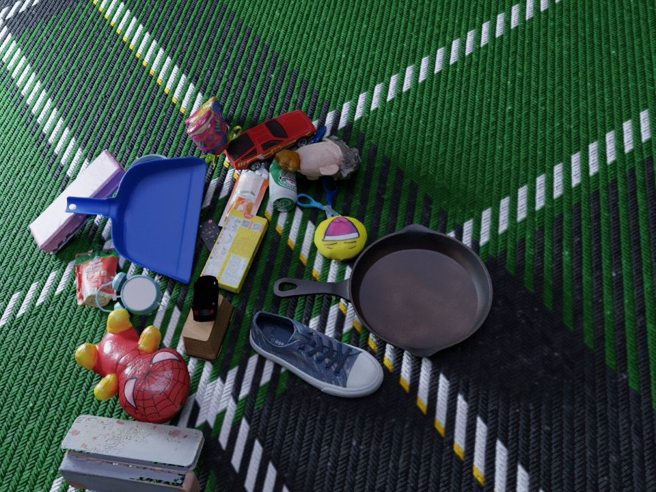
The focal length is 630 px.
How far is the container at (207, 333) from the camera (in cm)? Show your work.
Endpoints: (219, 294), (197, 358)
Real size ≈ 11.7 cm
Size in pixels = √((219 - 197)² + (358 - 294)²) = 68 px
Distance = focal length × real size / size in pixels = 630 × 11.7 / 68 = 108.4 cm
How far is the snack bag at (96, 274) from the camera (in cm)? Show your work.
Endpoints: (95, 249), (94, 306)
Real size ≈ 11.2 cm
Size in pixels = √((95 - 94)² + (306 - 249)²) = 57 px
Distance = focal length × real size / size in pixels = 630 × 11.2 / 57 = 123.8 cm
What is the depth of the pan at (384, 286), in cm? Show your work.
Endpoints: (275, 283), (491, 304)
Real size ≈ 37.0 cm
Size in pixels = √((491 - 275)² + (304 - 283)²) = 217 px
Distance = focal length × real size / size in pixels = 630 × 37.0 / 217 = 107.4 cm
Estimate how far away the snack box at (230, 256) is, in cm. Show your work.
Endpoints: (251, 215), (220, 288)
Real size ≈ 14.8 cm
Size in pixels = √((251 - 220)² + (288 - 215)²) = 79 px
Distance = focal length × real size / size in pixels = 630 × 14.8 / 79 = 118.0 cm
